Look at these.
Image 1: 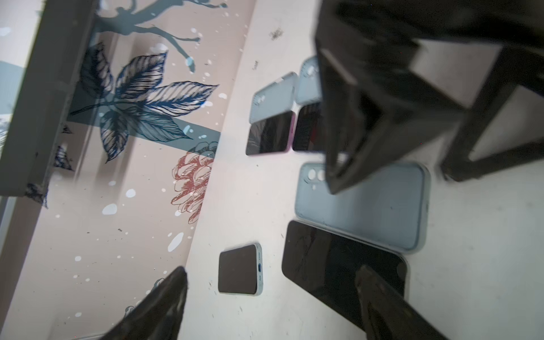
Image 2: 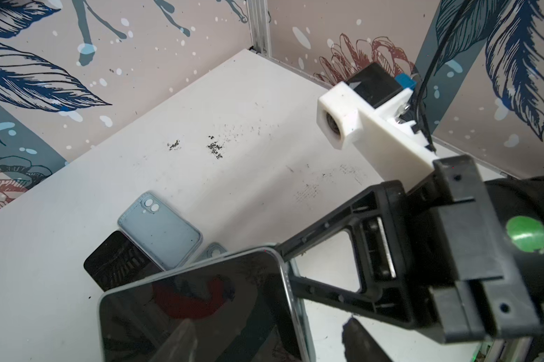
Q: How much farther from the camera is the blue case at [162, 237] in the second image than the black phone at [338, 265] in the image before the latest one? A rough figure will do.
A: 186 millimetres.
